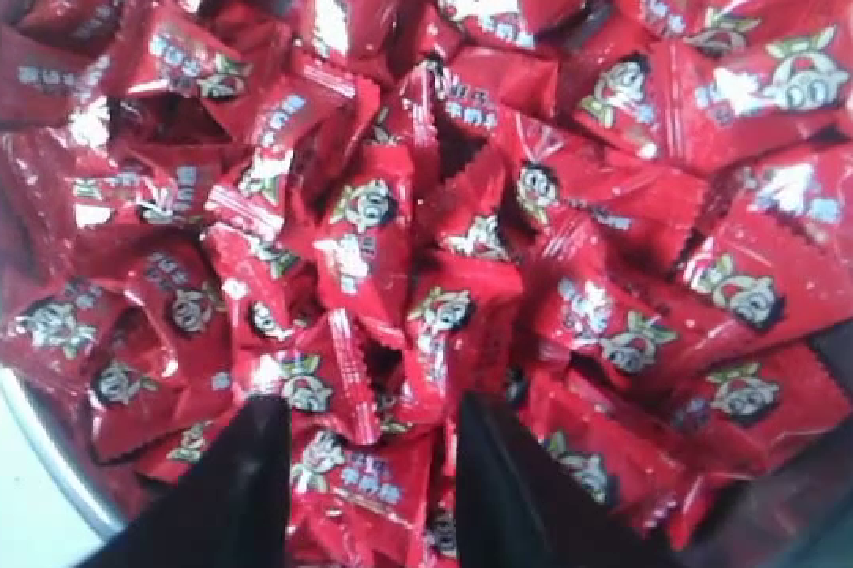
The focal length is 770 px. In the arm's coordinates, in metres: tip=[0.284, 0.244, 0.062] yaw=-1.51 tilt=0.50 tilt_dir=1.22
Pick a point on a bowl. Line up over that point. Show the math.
Bowl: pixel (787, 535)
Going straight down, the gripper lands at: (471, 363)
Offset right in the picture ≈ 0.060 m
Offset up in the picture ≈ -0.022 m
Picture right, in the arm's axes = (cos(yaw), sin(yaw)) = (cos(-1.51), sin(-1.51)) = (0.061, -0.998)
Picture up, in the arm's axes = (-sin(yaw), cos(yaw)) = (0.998, 0.061)
Move = offset right × picture right + offset up × picture up = 0.060 × (0.061, -0.998) + (-0.022) × (0.998, 0.061) = (-0.018, -0.061) m
Goal = tip + move = (0.284, 0.244) + (-0.018, -0.061) = (0.266, 0.183) m
Length of the move = √((-0.018)² + (-0.061)²) = 0.064 m
Lined up before the move (within 0.02 m)? 0.064 ≥ 0.02, so no
